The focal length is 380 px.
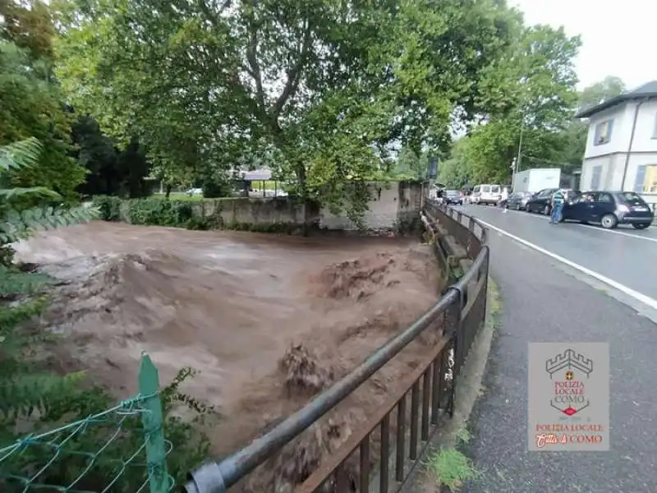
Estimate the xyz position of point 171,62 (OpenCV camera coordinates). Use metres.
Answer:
(-4.16, -4.87, 10.06)

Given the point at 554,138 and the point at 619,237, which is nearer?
the point at 619,237

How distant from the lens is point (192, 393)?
4.64 meters

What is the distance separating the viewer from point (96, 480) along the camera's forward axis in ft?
7.20

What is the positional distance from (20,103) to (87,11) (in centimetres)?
745

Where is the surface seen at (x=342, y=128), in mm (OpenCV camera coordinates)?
(374, -3250, 10500)

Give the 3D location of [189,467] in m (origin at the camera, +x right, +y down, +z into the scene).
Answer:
(-0.80, 1.27, 2.19)

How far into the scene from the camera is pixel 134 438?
2139mm

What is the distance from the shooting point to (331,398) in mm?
1481

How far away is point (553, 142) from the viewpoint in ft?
122

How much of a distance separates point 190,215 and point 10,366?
16.5m

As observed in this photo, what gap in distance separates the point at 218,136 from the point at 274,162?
6.62 feet

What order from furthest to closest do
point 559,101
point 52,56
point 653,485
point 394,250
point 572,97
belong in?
point 559,101
point 572,97
point 394,250
point 52,56
point 653,485

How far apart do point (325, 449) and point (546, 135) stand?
40315 millimetres

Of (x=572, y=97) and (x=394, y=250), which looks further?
(x=572, y=97)

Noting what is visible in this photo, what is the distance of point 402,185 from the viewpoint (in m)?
15.3

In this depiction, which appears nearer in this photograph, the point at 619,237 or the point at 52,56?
the point at 52,56

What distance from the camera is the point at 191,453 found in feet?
7.88

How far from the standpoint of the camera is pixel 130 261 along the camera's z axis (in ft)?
30.1

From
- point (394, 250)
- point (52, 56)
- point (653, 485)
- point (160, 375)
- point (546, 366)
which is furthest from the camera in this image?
point (394, 250)

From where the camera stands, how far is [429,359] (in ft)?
8.06

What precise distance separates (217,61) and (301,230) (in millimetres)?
7027

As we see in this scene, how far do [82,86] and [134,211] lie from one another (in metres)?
9.36
